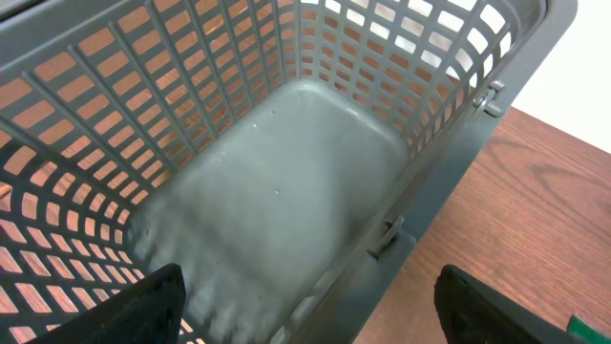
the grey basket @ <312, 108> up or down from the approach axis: down
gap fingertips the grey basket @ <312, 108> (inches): 16.4
